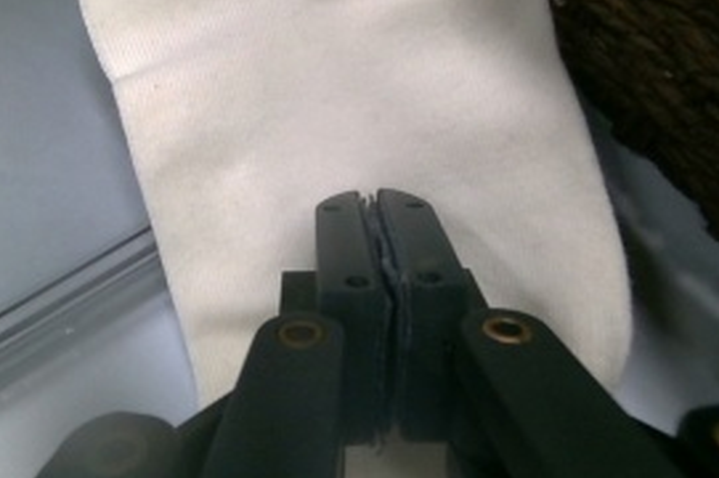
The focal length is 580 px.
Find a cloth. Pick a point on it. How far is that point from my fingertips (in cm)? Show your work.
Where the fingertips would meet: pixel (362, 239), depth ≈ 11.2 cm
Cloth: pixel (325, 41), depth ≈ 10.3 cm
Forward = object depth − fingertip depth = 10.3 − 11.2 = -0.9 cm
Right of the fingertips ≈ -0.7 cm
Down from the fingertips ≈ -3.6 cm
Total distance = √(forward² + right² + down²) = √((-0.9)² + (-0.7)² + (-3.6)²) = 3.8 cm
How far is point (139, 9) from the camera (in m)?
0.107
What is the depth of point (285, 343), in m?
0.061
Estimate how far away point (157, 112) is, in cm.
10.1
